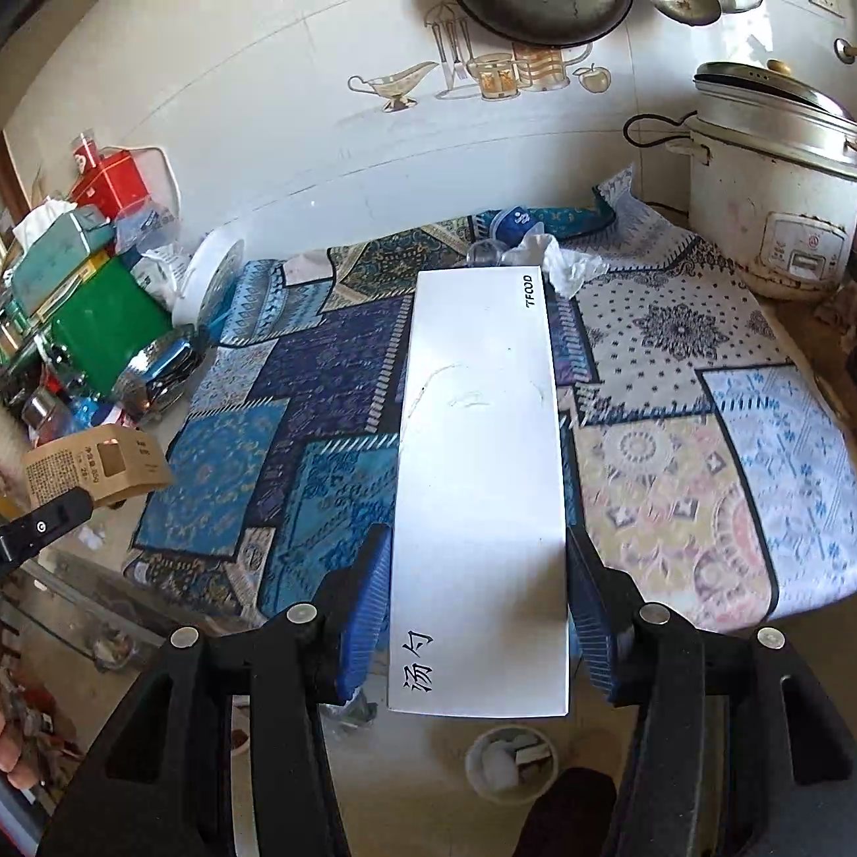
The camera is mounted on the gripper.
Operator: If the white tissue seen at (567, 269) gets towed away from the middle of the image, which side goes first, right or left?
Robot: right
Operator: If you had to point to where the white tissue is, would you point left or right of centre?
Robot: right
